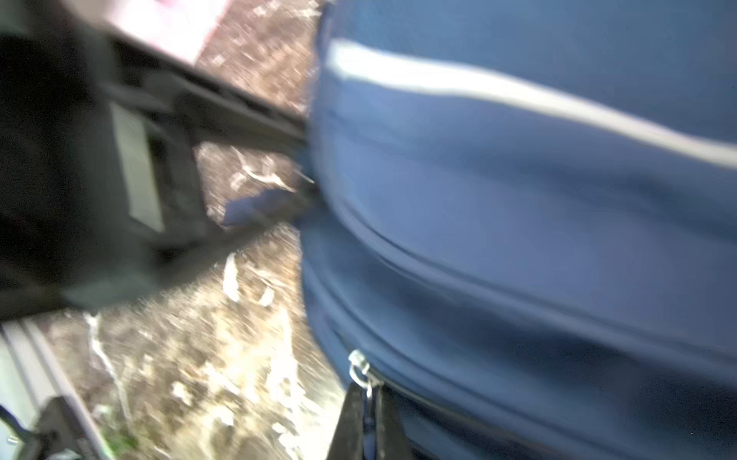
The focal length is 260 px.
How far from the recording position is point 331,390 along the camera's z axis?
0.189 m

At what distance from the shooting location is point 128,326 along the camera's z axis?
286 mm

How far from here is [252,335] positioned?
227 mm

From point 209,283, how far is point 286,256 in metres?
0.094

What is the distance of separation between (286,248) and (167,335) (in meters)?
0.153

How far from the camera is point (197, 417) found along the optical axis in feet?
0.729

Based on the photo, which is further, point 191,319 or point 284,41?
point 284,41

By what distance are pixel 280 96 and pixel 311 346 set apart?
268 millimetres

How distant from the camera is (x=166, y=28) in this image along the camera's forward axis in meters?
0.432

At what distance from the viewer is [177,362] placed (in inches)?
9.75

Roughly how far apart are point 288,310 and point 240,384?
2.73 inches

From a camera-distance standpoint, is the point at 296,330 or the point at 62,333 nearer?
the point at 296,330

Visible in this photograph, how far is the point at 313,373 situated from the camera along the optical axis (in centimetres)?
19.8

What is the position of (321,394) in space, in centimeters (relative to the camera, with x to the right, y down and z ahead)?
(-3.3, 11.3, 19.1)

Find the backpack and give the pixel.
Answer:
(518, 199)

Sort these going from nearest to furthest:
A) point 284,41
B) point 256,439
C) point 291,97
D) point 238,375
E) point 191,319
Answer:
point 256,439 < point 238,375 < point 191,319 < point 291,97 < point 284,41

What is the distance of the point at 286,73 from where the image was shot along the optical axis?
12.71 inches

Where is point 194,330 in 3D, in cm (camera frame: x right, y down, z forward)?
(-16.7, 9.1, 25.1)
